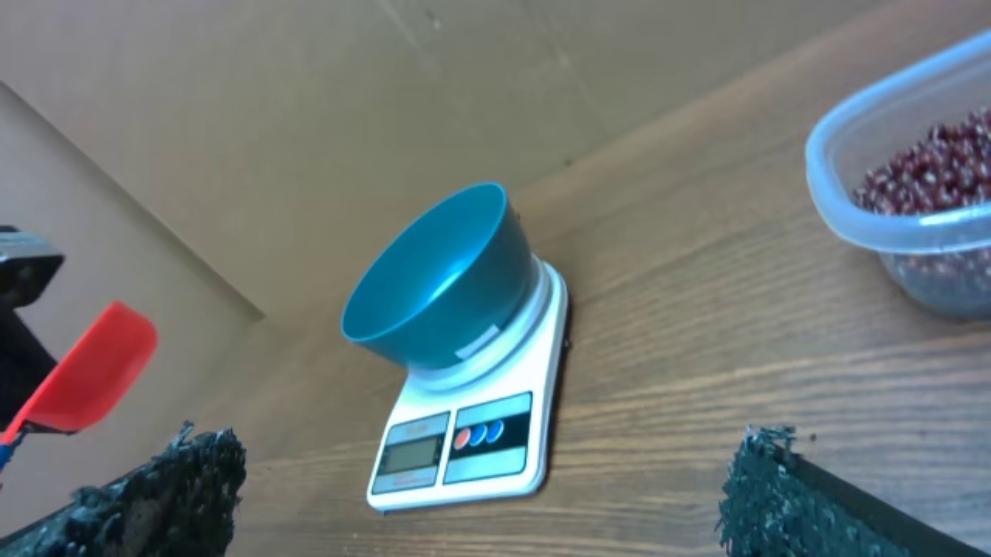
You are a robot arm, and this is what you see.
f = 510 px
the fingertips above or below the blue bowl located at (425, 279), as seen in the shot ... below
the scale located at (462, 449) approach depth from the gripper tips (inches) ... 7.3
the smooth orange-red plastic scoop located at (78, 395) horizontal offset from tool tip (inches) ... 7.8 left
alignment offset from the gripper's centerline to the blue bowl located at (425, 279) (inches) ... 2.5 left, then 5.0 down
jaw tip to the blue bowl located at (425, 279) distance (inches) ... 14.9
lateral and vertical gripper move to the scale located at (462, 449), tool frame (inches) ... 0.8 left, then 6.8 down
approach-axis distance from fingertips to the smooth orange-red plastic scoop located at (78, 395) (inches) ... 4.7
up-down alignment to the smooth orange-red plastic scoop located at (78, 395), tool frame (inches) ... 3.2 down
